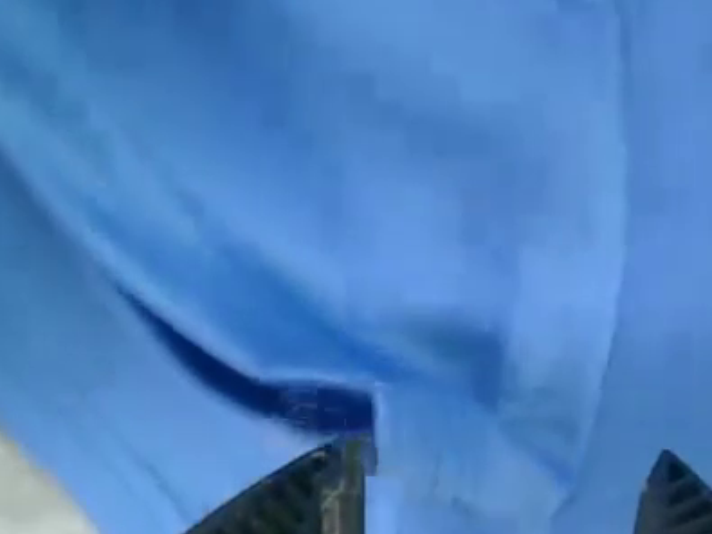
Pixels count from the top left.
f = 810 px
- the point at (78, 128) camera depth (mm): 136
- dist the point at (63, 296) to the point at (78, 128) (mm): 35
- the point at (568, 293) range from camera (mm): 139
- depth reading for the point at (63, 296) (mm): 155
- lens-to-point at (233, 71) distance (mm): 135
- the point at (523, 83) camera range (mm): 130
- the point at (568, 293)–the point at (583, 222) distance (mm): 12
